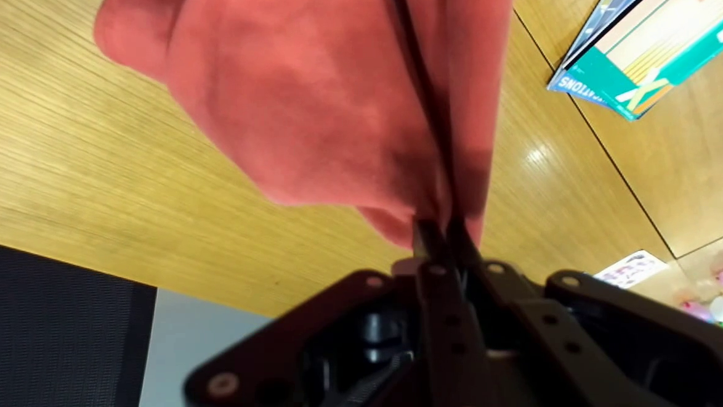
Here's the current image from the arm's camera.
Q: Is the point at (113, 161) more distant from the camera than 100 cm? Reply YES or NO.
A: NO.
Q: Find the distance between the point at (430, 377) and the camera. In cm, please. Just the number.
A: 8.0
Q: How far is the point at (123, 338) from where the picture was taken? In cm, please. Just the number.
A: 81.9
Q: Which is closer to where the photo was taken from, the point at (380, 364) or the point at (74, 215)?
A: point at (380, 364)
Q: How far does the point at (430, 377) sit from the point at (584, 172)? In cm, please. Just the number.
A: 89.5
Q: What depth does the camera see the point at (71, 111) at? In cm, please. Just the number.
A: 54.5
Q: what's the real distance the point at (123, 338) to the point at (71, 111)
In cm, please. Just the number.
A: 45.6
